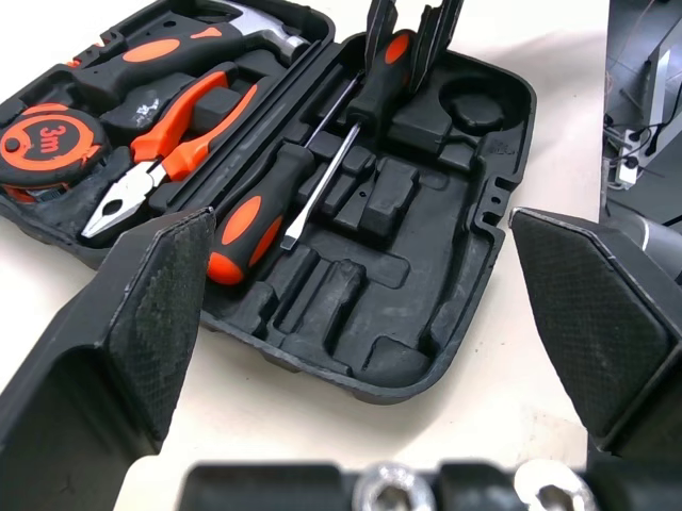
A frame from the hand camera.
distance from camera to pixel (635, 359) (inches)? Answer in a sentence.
Seen from the camera, pixel (635, 359) lies at a depth of 2.4 in.
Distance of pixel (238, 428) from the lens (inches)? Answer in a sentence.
Pixel (238, 428) sits 7.7 in from the camera.
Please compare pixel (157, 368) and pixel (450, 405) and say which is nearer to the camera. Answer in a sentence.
Checking pixel (157, 368) against pixel (450, 405), the one with less depth is pixel (157, 368).
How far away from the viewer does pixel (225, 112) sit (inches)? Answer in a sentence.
Measured from the camera, pixel (225, 112) is 9.2 in away.
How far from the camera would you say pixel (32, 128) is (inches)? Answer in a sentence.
The camera is separated from pixel (32, 128) by 8.4 in.
